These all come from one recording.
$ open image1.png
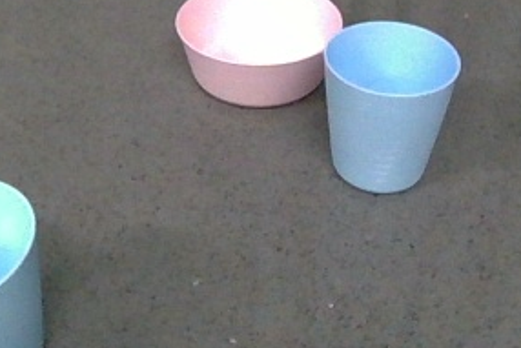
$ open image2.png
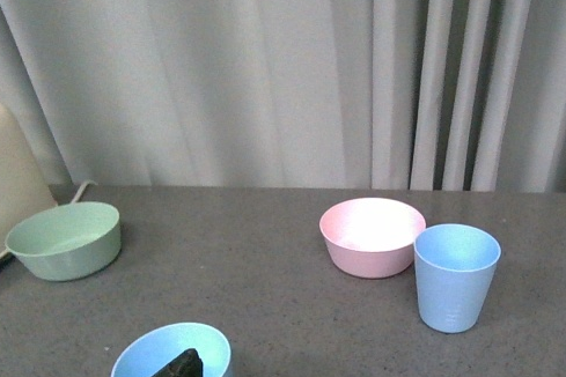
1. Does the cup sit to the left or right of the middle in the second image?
Right.
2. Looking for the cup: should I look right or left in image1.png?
Right.
